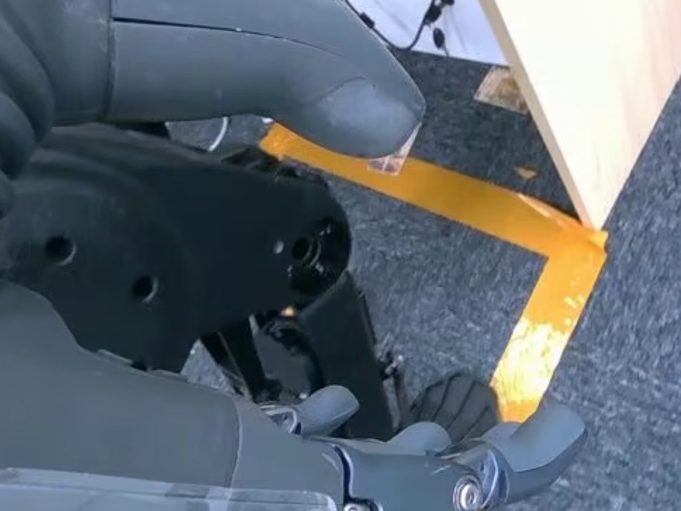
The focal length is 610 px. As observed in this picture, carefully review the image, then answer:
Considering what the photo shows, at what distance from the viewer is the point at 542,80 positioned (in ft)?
1.509

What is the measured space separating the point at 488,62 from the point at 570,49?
0.384m

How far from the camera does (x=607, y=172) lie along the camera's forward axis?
0.634 metres

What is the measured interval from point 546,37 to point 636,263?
31.5 centimetres

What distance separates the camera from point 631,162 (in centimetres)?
67.4

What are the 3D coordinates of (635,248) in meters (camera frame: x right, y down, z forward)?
(0.332, -0.008, 0.645)

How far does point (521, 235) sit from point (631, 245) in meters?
0.130

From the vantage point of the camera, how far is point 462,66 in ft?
2.843

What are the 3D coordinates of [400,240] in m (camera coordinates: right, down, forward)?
(0.082, -0.020, 0.800)

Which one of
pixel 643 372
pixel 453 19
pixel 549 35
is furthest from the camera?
pixel 453 19

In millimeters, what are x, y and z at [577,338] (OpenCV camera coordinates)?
(262, 92, 638)

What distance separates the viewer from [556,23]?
0.443 metres

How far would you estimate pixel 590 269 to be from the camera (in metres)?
0.661

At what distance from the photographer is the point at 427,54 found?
90.4 centimetres

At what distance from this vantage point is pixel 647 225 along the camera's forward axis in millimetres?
648

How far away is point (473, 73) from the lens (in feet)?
2.795

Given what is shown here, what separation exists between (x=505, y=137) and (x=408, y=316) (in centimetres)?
27.0

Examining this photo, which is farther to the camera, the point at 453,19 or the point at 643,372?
the point at 453,19

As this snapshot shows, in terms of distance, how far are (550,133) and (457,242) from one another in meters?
0.267

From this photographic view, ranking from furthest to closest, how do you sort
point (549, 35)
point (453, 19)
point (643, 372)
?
point (453, 19)
point (643, 372)
point (549, 35)

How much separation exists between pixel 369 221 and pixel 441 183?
0.363 feet

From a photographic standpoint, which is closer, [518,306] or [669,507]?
[669,507]
